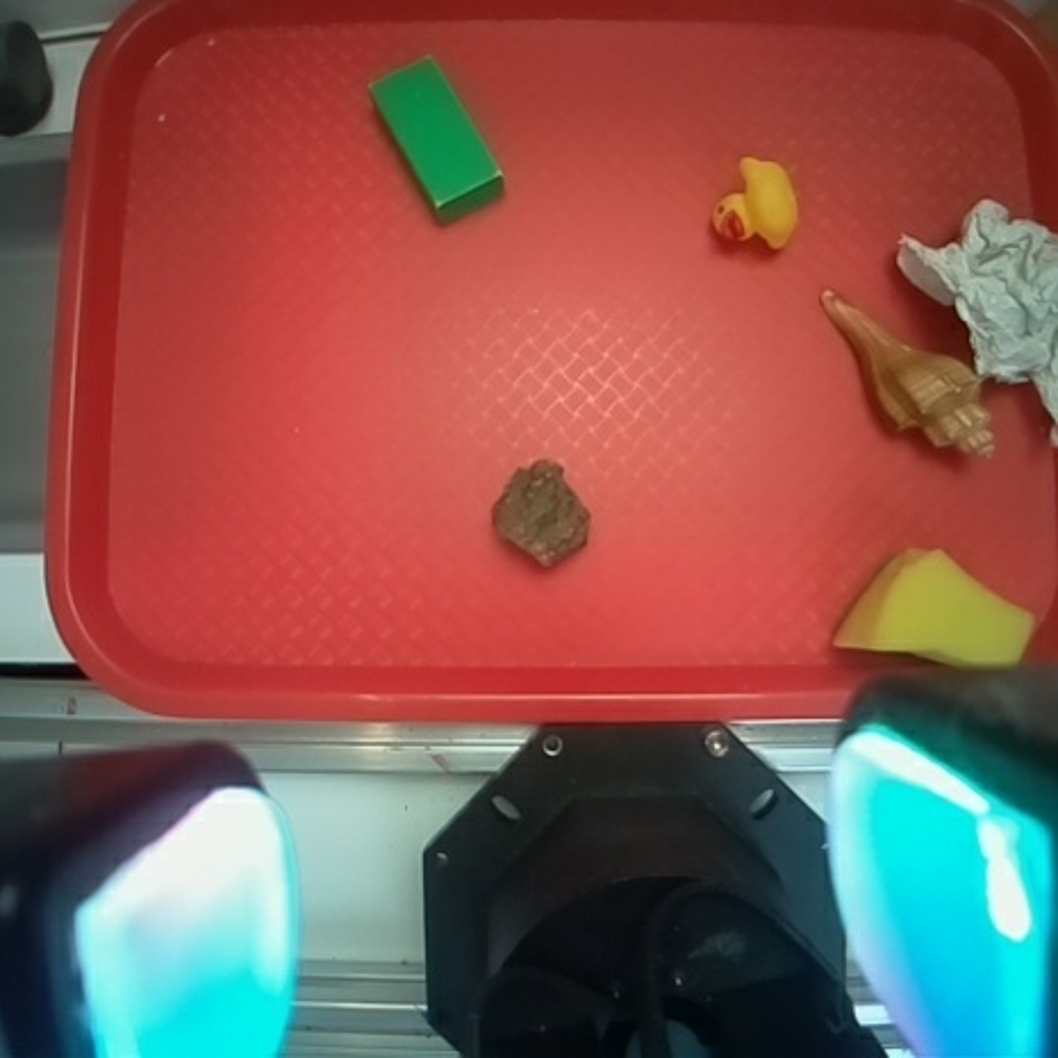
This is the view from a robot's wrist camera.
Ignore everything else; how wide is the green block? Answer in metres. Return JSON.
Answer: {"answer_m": 0.03}
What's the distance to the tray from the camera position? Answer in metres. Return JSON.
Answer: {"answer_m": 0.29}
